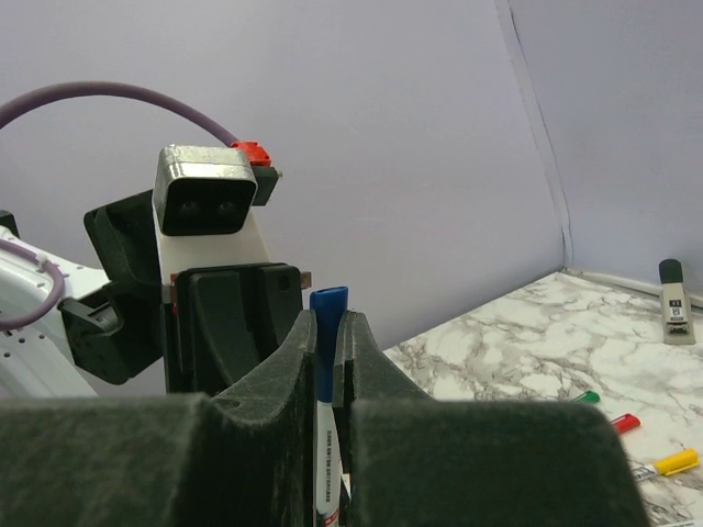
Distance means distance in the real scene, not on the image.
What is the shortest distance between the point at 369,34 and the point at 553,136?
1.257 feet

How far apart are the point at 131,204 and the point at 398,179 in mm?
563

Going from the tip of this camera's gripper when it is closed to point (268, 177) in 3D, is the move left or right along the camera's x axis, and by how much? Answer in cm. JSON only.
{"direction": "left", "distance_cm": 3.7}

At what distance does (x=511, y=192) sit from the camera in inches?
32.79

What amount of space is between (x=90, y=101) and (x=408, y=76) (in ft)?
1.621

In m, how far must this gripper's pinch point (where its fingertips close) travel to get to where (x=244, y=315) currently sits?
0.073

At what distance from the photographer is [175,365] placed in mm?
215

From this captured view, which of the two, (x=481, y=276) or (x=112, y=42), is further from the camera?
(x=481, y=276)

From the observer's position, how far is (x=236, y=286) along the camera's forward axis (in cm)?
20.8

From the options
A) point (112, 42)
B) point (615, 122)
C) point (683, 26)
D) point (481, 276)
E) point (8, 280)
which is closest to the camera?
point (8, 280)

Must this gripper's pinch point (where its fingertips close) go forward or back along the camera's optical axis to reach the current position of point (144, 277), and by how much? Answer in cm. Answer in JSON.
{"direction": "forward", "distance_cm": 11.2}

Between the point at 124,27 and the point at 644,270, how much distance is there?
0.889 meters

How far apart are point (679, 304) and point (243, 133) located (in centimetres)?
66.9

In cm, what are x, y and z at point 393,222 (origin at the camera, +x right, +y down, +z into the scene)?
(7.3, -7.8, 78.2)

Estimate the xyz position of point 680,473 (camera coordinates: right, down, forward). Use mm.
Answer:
(301, 192, 394)

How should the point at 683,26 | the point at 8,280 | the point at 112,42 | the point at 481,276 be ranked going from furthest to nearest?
the point at 481,276
the point at 112,42
the point at 683,26
the point at 8,280

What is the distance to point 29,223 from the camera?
0.627 m

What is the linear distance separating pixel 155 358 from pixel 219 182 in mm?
179

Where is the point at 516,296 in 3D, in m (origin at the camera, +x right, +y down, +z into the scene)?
(0.311, 0.060, 0.821)

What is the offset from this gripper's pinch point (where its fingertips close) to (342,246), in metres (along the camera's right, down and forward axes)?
(-0.013, -0.052, 0.617)

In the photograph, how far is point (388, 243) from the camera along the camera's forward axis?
788 mm

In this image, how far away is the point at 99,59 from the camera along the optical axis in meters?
0.609

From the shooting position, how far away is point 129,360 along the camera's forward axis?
0.992 ft

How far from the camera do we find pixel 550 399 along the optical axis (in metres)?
0.534

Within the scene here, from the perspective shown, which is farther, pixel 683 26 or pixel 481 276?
pixel 481 276

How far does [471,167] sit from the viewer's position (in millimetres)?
801

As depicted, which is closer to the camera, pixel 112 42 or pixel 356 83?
pixel 112 42
